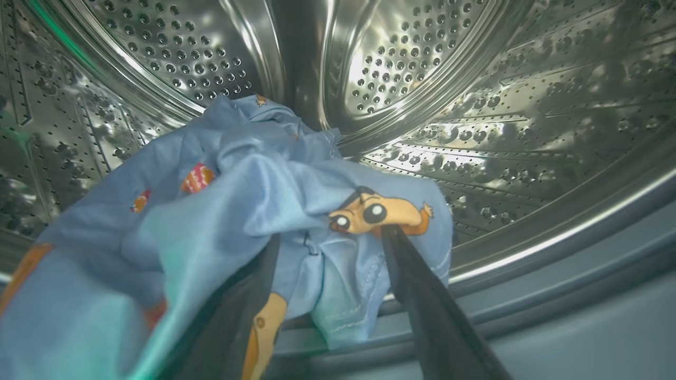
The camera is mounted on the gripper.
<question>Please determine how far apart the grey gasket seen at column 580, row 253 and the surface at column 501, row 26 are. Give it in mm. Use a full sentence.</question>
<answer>The grey gasket seen at column 580, row 253 and the surface at column 501, row 26 are 285 mm apart.</answer>
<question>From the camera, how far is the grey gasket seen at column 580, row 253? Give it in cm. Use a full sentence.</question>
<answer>Looking through the camera, the grey gasket seen at column 580, row 253 is about 10.7 cm away.</answer>
